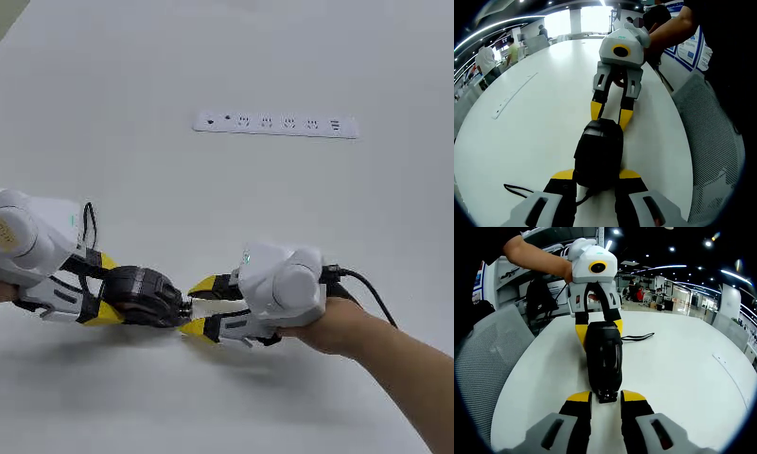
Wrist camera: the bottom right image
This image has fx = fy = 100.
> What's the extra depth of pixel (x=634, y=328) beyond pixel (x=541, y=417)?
approximately 0.243 m
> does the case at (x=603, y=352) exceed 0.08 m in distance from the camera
yes
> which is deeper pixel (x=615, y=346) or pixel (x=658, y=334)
pixel (x=658, y=334)
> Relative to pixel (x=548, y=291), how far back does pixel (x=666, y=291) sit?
approximately 3.149 m
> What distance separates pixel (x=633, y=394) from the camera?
approximately 0.095 m
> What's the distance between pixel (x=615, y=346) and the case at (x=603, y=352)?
approximately 0.016 m
